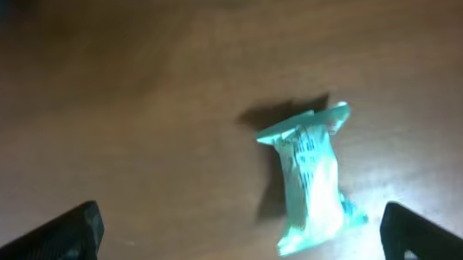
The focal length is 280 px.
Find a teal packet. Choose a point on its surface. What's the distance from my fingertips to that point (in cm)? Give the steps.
Where the fingertips would meet: at (241, 216), depth ≈ 9.5 cm
Teal packet: at (323, 212), depth ≈ 21.9 cm
Ahead = object depth − fingertip depth = 21.9 − 9.5 = 12.4 cm
Right of the fingertips ≈ 6.3 cm
Down from the fingertips ≈ 4.3 cm
Straight-line distance = √(ahead² + right² + down²) = √(12.4² + 6.3² + 4.3²) = 14.6 cm
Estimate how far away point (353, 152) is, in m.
0.27
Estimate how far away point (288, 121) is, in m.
0.24
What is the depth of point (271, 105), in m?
0.27
